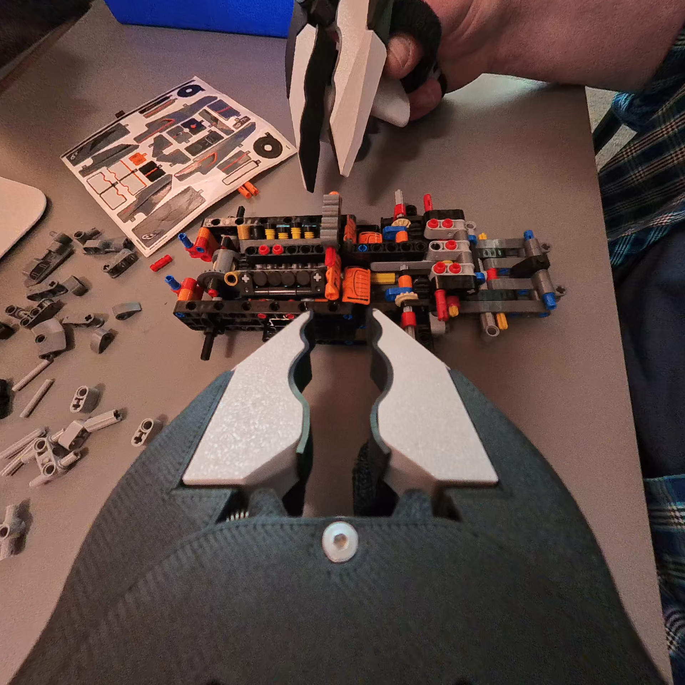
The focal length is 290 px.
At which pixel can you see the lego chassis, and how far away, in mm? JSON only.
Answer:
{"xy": [355, 267], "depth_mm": 165}

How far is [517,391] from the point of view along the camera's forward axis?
160 millimetres

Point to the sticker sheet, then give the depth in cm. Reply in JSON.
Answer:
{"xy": [174, 159], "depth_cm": 24.1}

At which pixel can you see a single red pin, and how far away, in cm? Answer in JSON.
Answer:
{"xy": [161, 262], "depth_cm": 20.5}

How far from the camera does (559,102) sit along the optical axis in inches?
9.74

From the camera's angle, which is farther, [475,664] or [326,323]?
[326,323]

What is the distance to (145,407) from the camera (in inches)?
6.69

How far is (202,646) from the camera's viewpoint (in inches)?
1.53

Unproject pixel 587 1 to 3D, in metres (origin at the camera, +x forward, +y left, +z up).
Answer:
(0.205, -0.174, 0.242)

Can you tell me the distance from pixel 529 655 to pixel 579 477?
142mm

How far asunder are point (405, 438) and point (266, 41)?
17.33 inches

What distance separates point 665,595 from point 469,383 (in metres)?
0.167

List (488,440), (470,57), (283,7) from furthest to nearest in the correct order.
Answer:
(283,7)
(470,57)
(488,440)

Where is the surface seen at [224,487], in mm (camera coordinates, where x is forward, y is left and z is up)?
(62, 25, -31)

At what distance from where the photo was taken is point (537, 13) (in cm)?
21.0

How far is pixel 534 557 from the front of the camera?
5.0cm

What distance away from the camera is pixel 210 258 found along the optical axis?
193mm

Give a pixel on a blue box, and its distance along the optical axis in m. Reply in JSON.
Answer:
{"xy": [200, 15], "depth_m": 0.318}

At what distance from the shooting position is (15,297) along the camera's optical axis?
0.675 ft

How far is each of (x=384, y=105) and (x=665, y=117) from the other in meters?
0.220

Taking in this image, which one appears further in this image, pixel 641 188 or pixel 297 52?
pixel 641 188

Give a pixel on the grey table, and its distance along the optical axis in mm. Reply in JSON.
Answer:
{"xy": [549, 392], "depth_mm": 159}
